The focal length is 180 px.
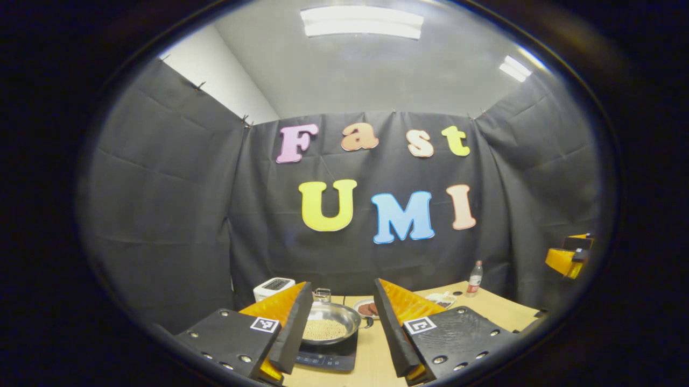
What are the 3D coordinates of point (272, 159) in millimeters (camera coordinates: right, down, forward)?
(-497, -299, 1088)

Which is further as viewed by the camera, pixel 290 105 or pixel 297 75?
pixel 290 105

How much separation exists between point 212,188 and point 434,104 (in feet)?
9.434

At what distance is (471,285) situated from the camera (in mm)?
556

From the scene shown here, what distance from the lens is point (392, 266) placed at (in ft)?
2.911

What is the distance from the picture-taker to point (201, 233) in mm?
710

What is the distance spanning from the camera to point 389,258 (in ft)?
2.955

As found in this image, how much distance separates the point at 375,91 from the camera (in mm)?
1906

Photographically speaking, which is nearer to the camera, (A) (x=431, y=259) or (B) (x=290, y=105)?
(A) (x=431, y=259)

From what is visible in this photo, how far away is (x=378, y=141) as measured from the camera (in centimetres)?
106.1

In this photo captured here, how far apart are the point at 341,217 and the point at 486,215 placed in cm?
89.3

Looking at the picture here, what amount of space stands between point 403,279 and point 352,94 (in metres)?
2.474

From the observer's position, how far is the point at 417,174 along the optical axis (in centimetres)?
98.6

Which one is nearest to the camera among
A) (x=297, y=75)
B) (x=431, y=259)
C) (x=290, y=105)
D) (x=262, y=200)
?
(x=431, y=259)

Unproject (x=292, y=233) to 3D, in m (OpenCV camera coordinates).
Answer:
(-0.312, 0.239, 0.967)

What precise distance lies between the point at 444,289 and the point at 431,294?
0.120 meters

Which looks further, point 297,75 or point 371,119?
point 297,75

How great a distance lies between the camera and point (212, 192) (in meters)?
0.857

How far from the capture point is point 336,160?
105.1 cm

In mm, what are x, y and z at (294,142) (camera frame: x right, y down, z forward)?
(-355, -442, 1115)

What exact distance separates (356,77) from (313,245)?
2.238 meters

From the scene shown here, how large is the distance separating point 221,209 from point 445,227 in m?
1.397

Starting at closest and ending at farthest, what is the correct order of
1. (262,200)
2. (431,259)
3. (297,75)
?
1. (431,259)
2. (262,200)
3. (297,75)
